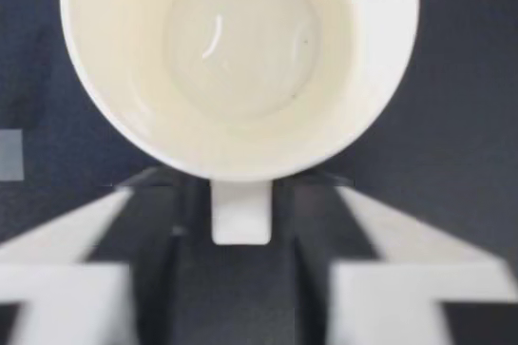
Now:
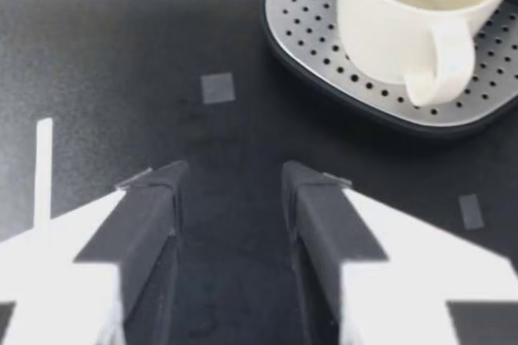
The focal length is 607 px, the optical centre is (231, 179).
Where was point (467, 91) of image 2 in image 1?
out of view
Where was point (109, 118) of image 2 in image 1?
out of view
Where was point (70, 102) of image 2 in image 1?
out of view
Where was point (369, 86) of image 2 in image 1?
out of view
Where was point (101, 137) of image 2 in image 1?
out of view
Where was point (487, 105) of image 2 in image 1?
out of view
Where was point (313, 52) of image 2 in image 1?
out of view
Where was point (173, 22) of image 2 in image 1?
out of view
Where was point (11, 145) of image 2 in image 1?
out of view
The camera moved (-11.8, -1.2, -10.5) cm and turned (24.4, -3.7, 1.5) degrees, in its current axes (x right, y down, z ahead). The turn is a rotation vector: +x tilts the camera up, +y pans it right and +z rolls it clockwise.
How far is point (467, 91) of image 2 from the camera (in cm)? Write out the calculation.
Same point in image 1: out of view, so can't triangulate
Depth by eye: about 32.6 cm
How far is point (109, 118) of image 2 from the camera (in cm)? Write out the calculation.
Same point in image 1: out of view, so can't triangulate
Depth by eye: about 36.8 cm
